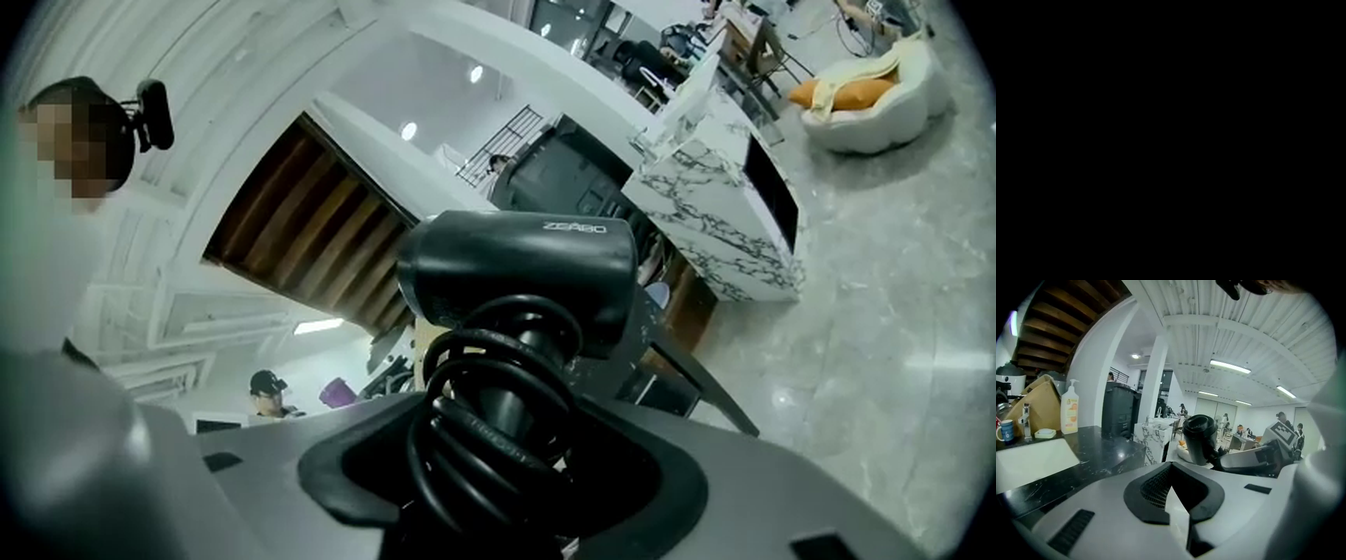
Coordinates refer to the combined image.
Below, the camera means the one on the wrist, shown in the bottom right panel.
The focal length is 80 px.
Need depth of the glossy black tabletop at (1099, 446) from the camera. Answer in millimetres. 305
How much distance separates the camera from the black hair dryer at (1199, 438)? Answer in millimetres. 150
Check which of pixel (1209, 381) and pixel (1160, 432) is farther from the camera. pixel (1209, 381)
